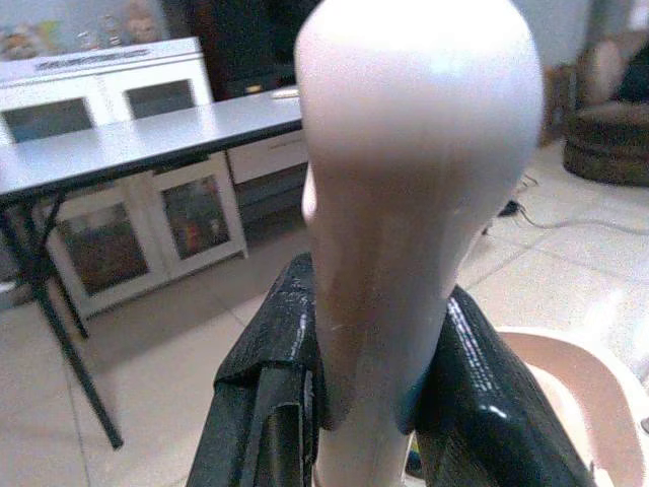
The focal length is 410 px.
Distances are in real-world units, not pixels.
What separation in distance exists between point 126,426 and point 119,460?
85mm

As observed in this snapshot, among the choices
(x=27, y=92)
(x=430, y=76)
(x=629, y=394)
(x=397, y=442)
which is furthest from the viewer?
(x=27, y=92)

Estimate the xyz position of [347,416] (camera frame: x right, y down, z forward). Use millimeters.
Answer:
(3, 29, 70)

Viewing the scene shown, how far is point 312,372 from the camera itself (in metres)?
0.061

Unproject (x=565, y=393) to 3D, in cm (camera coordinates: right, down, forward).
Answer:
(29.5, 18.6, 51.2)

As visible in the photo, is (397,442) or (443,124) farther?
(397,442)

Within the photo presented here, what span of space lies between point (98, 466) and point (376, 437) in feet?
3.563

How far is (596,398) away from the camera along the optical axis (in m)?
0.471

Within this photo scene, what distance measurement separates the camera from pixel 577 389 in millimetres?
502

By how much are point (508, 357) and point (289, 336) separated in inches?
1.37

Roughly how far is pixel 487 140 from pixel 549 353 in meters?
0.555

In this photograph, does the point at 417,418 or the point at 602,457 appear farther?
the point at 602,457

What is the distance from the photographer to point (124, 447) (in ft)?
3.087

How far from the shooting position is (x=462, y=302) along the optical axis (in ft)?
0.243

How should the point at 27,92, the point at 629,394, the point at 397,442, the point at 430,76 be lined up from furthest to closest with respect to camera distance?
the point at 27,92
the point at 629,394
the point at 397,442
the point at 430,76

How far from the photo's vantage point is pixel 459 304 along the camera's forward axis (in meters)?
0.072

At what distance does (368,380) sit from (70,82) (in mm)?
1377

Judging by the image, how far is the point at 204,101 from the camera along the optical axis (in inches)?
53.42

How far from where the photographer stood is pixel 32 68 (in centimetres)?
109.1

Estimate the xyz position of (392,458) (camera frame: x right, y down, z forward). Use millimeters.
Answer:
(13, 42, 82)

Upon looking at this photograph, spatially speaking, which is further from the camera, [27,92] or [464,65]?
[27,92]

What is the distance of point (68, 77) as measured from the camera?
1135 millimetres
